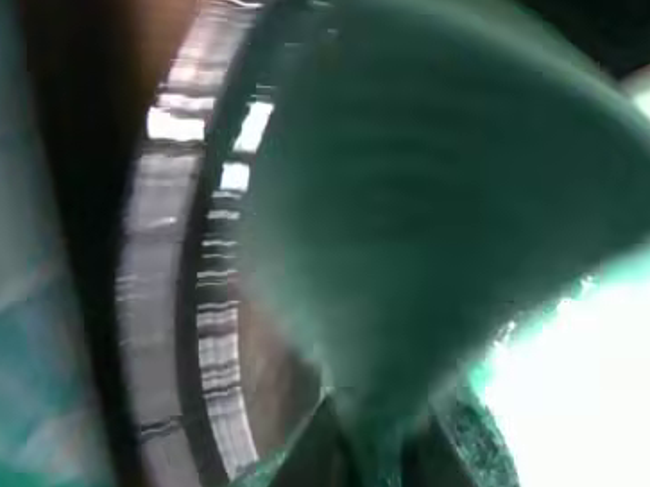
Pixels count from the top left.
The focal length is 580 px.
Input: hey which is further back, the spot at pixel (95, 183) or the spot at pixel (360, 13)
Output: The spot at pixel (95, 183).
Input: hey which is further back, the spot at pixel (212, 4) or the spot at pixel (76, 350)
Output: The spot at pixel (76, 350).
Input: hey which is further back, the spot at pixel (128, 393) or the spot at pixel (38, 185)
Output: The spot at pixel (128, 393).
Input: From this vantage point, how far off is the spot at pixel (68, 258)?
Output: It's roughly 185 mm from the lens.
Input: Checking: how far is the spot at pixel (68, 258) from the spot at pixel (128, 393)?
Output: That's roughly 51 mm.
